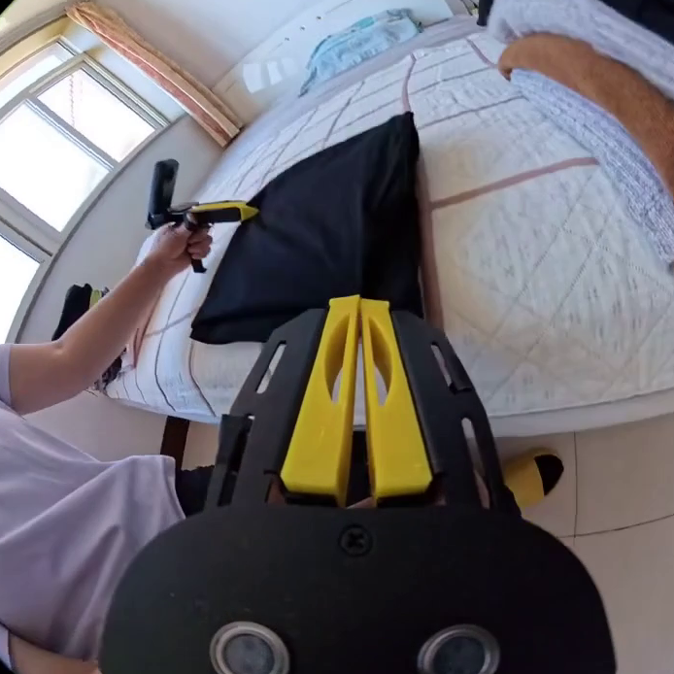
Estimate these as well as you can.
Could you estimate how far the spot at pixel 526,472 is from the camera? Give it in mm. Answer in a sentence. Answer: In camera coordinates, the spot at pixel 526,472 has a depth of 536 millimeters.
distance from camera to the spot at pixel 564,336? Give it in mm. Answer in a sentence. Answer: The spot at pixel 564,336 appears at a camera distance of 153 millimeters.
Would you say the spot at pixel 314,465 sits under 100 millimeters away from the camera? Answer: Yes
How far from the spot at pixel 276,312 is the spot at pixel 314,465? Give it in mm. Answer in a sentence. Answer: The distance separating the spot at pixel 314,465 and the spot at pixel 276,312 is roughly 272 millimeters.
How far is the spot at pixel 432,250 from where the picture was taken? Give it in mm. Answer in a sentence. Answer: The camera sees the spot at pixel 432,250 at a depth of 231 millimeters.
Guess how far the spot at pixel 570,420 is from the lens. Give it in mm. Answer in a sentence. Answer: The image puts the spot at pixel 570,420 at a depth of 184 millimeters.
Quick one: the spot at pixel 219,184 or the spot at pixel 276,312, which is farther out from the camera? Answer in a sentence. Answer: Given the spot at pixel 276,312 and the spot at pixel 219,184, the farther one from the lens is the spot at pixel 219,184.
